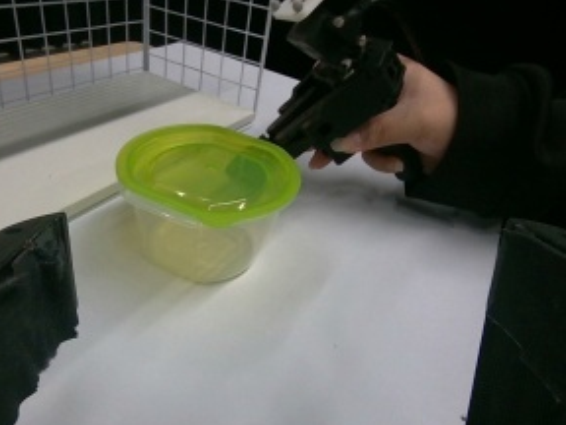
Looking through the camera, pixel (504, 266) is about 8.9 centimetres away.
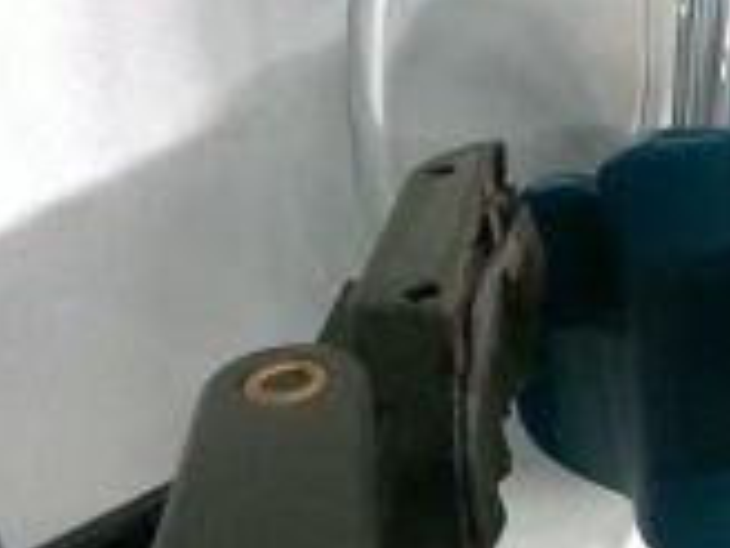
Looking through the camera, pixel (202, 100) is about 15.7 centimetres away.
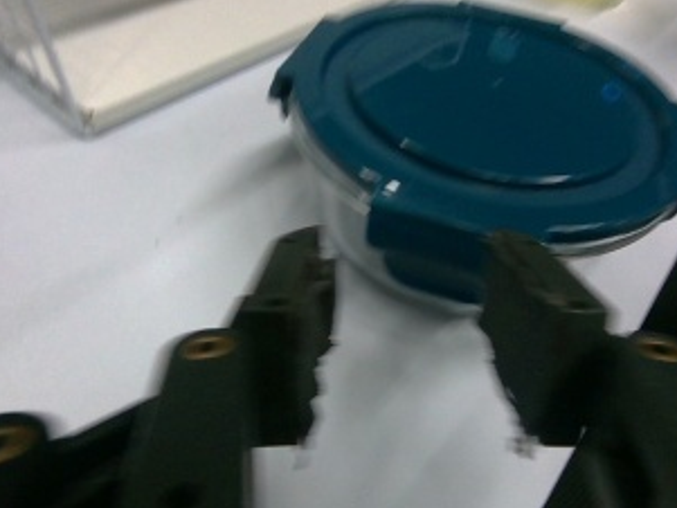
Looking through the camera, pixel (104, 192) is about 23.0 centimetres away.
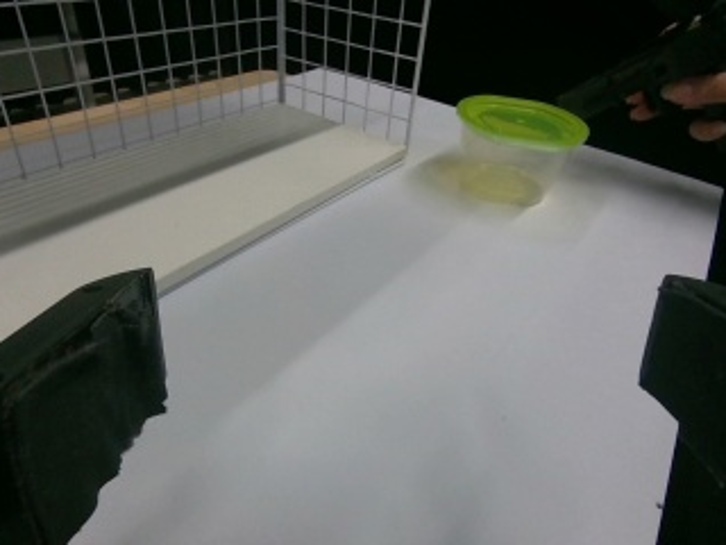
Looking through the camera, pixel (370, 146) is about 44.0 centimetres away.
